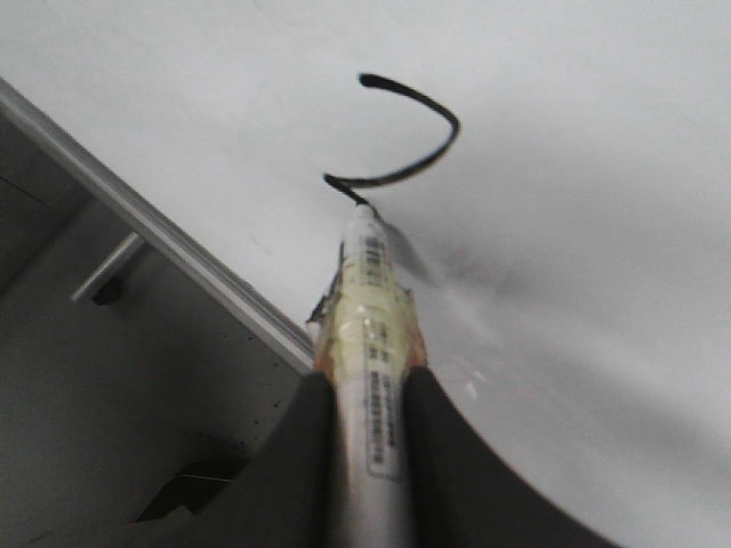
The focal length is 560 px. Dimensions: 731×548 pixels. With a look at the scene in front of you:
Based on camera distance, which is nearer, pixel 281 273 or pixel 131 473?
pixel 281 273

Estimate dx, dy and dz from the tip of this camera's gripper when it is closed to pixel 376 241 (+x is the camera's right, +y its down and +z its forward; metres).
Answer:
(0.001, -0.037, 0.035)

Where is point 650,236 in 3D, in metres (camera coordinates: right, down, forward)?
(0.065, -0.006, 0.130)

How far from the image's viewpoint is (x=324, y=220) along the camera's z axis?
196mm

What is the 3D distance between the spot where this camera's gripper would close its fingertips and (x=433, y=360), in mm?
80

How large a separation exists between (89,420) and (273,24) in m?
1.230

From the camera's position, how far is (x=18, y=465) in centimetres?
118.5

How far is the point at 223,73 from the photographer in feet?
0.636

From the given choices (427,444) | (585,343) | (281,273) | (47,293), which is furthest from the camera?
(47,293)

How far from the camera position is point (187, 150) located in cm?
22.5

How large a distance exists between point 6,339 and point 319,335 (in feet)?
4.645

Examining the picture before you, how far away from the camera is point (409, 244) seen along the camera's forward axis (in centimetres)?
17.7

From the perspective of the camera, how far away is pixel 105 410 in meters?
1.189

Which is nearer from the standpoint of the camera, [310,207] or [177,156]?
[310,207]

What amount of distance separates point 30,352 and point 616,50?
1.424 m

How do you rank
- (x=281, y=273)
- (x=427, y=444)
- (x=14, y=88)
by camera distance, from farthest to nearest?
(x=14, y=88), (x=281, y=273), (x=427, y=444)

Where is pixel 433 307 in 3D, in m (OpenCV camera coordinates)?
(0.021, 0.015, 0.183)

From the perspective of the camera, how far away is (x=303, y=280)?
0.714ft

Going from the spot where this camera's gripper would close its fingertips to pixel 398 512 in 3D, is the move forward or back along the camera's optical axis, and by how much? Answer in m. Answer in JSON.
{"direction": "back", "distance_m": 0.030}

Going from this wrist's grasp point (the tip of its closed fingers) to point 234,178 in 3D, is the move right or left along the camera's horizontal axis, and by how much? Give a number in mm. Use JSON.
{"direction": "left", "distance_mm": 53}

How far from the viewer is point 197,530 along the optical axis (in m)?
0.065

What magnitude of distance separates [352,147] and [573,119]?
6.9cm

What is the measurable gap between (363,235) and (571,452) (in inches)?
3.75

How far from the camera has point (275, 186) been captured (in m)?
0.204

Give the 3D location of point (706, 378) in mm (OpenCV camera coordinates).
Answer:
(82, 28, 137)

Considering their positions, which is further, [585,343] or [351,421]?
[585,343]

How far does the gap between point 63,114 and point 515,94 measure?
0.230 meters
